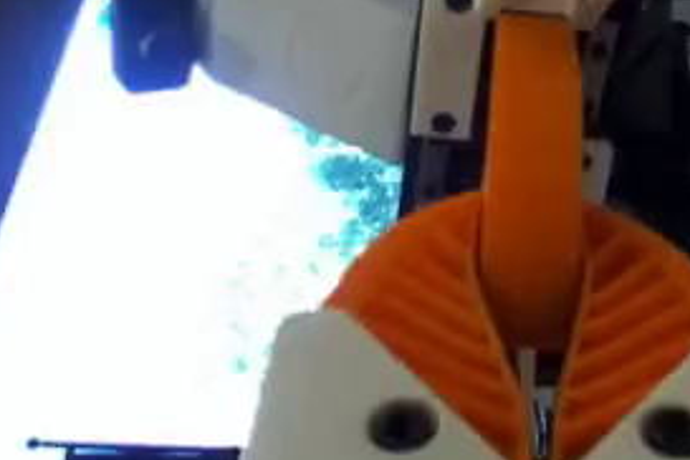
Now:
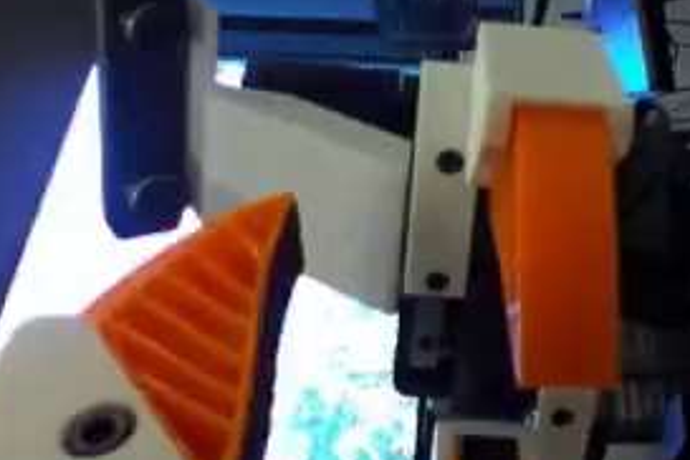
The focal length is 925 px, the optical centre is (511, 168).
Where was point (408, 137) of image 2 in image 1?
out of view
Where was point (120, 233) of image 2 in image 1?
[130, 88]
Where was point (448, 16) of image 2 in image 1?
out of view
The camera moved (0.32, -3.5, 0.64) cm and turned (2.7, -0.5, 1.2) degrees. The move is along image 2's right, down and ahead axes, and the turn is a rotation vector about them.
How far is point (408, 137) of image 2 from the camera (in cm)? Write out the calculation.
Same point in image 1: out of view, so can't triangulate
Depth ≈ 32.6 cm
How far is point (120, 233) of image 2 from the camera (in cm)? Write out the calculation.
Same point in image 1: (130, 88)
Lens distortion: small
Corrected for the turn = (130, 88) rotated by (-2.7, 0.5, -1.2) degrees = (139, 140)
Shift in y = 140 - 233 = -93 px
Pixels from centre = 140 - 168 = -28 px
Depth = (focal length · move down - pixels from centre · move ahead) / shift = (925 · (-3.5) - (-28) · 0.64) / (-93) = (-3237.5 - (-17.92)) / (-93) = -3219.58 / (-93) = 34.6 cm
